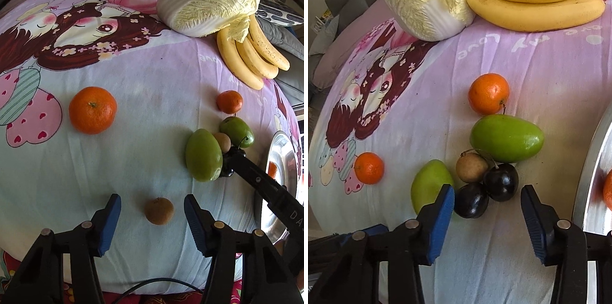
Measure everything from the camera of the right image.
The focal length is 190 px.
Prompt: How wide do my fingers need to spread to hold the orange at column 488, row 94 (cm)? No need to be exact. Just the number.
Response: 3

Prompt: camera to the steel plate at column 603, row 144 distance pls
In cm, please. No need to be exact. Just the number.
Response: 9

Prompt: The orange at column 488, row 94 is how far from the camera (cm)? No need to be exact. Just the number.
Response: 14

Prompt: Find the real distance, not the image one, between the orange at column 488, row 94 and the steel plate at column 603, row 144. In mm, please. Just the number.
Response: 91

